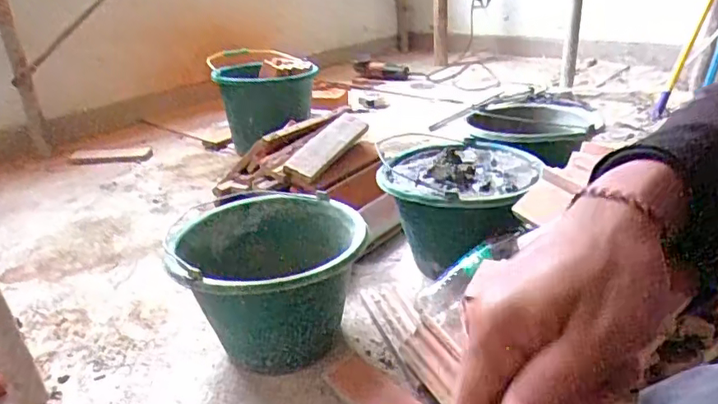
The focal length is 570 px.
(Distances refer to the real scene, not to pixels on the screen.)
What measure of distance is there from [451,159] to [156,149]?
1081mm

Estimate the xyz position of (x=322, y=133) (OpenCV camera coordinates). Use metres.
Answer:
(-0.075, -0.142, 1.189)

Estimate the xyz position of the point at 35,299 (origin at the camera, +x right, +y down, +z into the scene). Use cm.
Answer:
(-56.7, 17.2, 100.7)

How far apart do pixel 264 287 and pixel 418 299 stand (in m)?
0.28

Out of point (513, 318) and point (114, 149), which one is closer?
point (513, 318)

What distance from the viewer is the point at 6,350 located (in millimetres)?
706

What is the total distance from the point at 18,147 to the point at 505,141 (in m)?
1.44

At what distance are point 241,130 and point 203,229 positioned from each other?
2.736ft

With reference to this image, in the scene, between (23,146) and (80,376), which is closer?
(80,376)

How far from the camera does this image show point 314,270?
693 mm

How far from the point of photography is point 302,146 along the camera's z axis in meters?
1.14

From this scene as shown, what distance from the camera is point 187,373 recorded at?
2.643 ft

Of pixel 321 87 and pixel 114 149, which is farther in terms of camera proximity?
pixel 321 87

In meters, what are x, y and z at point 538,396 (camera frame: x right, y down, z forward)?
(0.071, 0.076, 0.225)

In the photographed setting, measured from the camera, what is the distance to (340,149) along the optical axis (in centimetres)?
117.0

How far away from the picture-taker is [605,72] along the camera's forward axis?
2.25m

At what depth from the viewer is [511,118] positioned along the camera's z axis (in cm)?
113.6

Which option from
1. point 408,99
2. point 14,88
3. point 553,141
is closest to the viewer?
point 553,141

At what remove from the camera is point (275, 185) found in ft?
3.66

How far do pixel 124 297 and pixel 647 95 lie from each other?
162.0cm

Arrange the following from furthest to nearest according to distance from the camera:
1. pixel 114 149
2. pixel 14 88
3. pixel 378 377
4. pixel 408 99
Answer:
pixel 408 99 > pixel 114 149 > pixel 14 88 > pixel 378 377

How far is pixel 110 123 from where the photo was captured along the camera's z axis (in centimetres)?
177.1

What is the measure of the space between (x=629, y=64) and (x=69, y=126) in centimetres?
205.0
